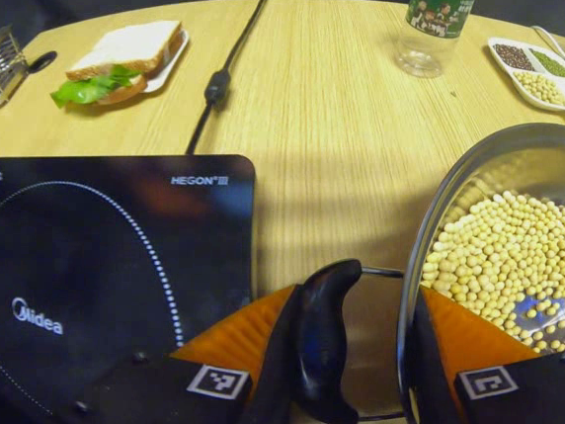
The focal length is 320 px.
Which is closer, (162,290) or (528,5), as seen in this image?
(162,290)

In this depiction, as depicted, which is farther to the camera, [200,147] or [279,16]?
[279,16]

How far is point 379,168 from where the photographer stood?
22.6 centimetres

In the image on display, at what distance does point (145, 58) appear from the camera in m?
0.247

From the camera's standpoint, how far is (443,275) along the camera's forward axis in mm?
168

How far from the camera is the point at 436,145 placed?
0.234 meters

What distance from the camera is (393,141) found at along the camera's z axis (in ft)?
0.780

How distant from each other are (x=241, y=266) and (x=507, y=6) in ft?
2.098

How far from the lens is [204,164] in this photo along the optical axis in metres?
0.184

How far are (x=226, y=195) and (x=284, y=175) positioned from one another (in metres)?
0.066

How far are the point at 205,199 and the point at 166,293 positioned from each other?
2.47 inches

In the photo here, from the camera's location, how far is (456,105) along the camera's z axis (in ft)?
0.842

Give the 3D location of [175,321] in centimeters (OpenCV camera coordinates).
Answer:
(-5.6, 6.4, 14.4)

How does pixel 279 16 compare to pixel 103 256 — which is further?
pixel 279 16

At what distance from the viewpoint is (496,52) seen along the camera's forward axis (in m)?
0.283

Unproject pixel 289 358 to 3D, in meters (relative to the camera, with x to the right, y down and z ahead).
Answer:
(0.000, 0.061, 0.104)

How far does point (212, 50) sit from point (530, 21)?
1.956ft
